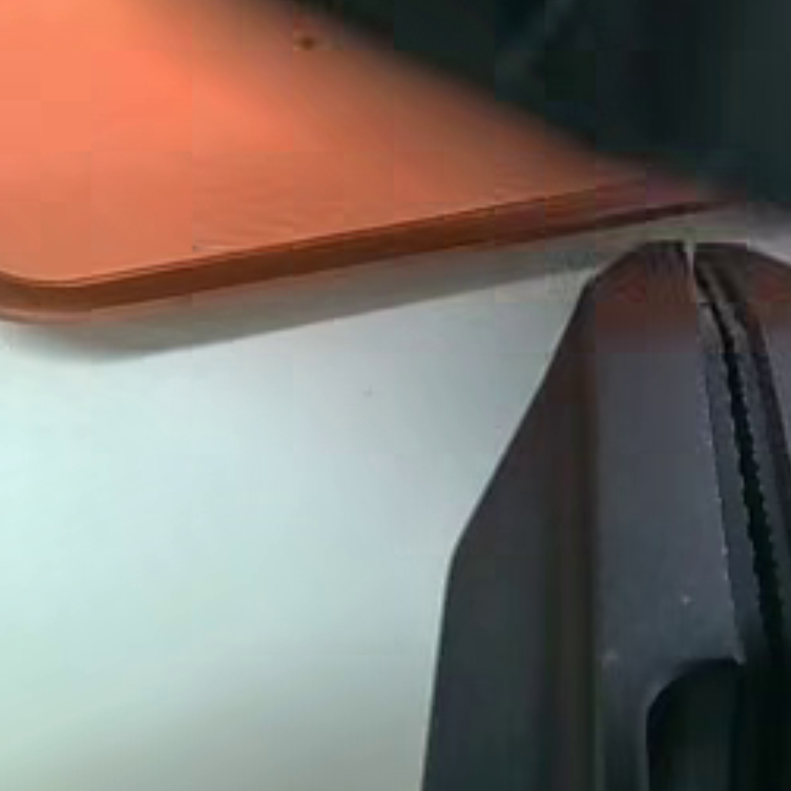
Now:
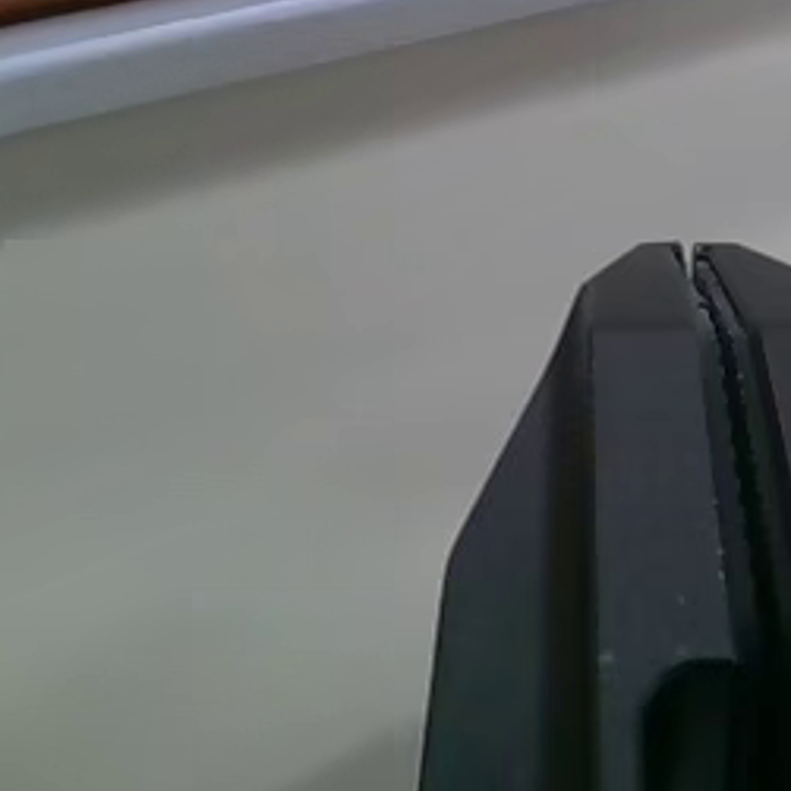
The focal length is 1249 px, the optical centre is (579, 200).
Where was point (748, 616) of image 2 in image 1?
on the gripper
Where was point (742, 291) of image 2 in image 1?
on the gripper
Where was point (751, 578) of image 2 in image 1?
on the gripper
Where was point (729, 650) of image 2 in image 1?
on the gripper
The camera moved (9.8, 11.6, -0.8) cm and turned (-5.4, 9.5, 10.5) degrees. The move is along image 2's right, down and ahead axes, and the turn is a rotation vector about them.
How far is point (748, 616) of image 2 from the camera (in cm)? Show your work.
Match in image 1: it moves with the camera, so can't triangulate
Estimated depth ≈ 6.3 cm
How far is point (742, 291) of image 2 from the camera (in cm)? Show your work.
Match in image 1: it moves with the camera, so can't triangulate
Estimated depth ≈ 8.4 cm
